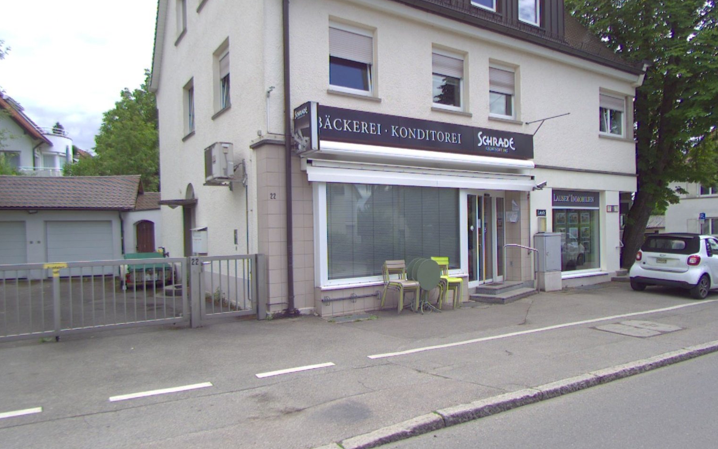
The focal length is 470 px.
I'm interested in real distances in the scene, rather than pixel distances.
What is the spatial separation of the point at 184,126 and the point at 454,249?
836 cm

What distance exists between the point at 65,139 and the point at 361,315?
94.8ft

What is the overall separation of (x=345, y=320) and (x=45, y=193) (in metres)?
14.7

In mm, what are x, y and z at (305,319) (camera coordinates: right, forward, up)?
(-939, 8132, -1597)

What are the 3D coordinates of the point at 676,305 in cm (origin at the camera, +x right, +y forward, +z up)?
(674, 1010, -167)

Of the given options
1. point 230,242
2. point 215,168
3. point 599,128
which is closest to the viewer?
point 215,168

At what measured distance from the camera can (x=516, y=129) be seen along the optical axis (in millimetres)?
12468

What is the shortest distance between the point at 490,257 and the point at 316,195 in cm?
563

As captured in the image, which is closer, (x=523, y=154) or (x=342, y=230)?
(x=342, y=230)

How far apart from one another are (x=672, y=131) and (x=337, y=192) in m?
15.3

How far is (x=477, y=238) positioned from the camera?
11861 millimetres

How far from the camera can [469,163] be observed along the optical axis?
1147cm

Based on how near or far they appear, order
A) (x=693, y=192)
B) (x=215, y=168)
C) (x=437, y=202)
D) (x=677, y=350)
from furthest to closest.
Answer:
(x=693, y=192)
(x=437, y=202)
(x=215, y=168)
(x=677, y=350)

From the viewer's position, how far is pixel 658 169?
18.7m

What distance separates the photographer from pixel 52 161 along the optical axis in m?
28.5

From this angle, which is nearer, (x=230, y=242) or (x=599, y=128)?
(x=230, y=242)

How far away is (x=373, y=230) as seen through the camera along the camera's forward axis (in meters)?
9.74

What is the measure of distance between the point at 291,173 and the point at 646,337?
633cm

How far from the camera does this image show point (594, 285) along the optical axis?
1289 cm

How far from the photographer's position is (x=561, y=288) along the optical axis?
12.1 metres

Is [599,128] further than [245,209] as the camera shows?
Yes

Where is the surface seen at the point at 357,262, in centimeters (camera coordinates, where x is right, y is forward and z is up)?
(-4, 938, -73)

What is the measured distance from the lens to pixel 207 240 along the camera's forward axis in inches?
444
